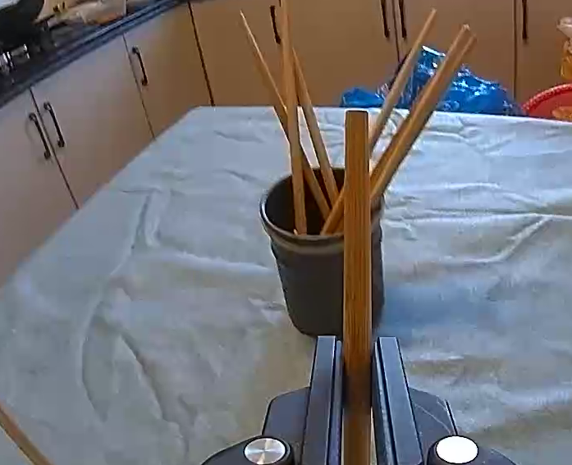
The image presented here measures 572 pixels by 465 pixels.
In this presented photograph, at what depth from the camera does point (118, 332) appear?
40.3 cm

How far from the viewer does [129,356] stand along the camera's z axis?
38.1 centimetres

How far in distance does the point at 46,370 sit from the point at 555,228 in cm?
45.8

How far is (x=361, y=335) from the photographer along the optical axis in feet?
0.367

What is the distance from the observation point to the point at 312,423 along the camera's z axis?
86 millimetres

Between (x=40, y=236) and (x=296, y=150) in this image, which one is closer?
(x=296, y=150)

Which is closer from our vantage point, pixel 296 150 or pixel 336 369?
pixel 336 369

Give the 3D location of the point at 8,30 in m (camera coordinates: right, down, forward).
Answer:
(-0.807, -0.558, 1.195)

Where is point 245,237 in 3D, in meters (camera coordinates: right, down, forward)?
(-0.038, 0.005, 0.477)

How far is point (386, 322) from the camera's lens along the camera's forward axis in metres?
0.362

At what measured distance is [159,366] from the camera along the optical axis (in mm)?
368

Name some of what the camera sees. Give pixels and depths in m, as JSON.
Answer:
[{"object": "dark grey cup", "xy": [329, 274], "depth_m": 0.318}, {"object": "browner chopstick", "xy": [358, 229], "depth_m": 0.113}]

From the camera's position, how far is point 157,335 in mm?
394

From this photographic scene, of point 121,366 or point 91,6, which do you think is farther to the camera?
point 91,6

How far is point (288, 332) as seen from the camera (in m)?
0.373

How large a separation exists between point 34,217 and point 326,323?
1.060 metres

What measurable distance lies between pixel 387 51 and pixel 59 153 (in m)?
1.005

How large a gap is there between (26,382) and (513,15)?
1.433 metres
